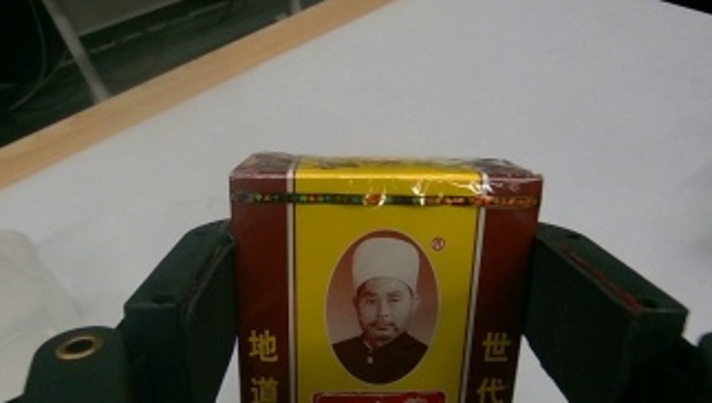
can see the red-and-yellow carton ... Yes
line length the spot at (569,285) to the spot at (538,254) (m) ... 0.010
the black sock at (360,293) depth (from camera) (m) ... Not in frame
